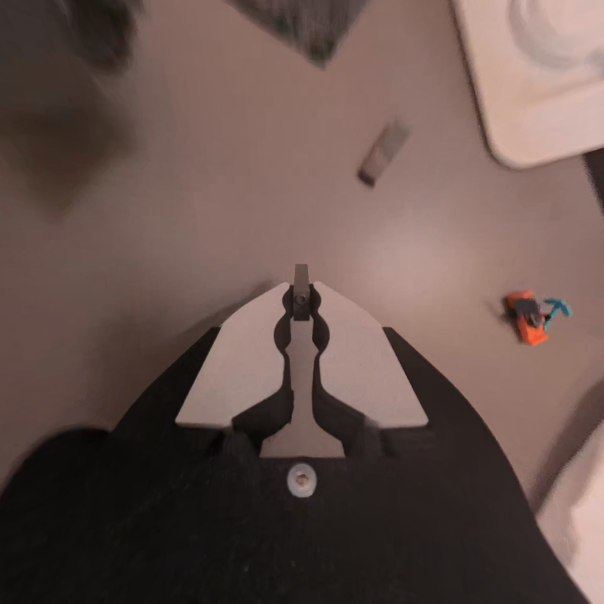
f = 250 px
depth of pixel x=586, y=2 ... 20.2 centimetres
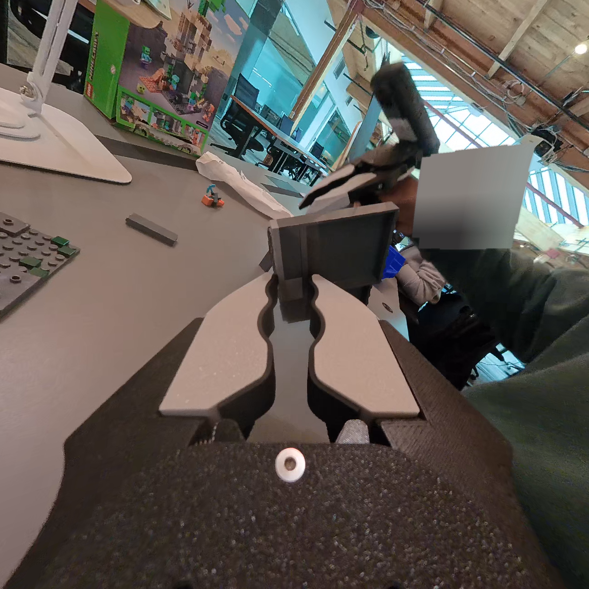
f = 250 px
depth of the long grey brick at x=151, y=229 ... 26.8 centimetres
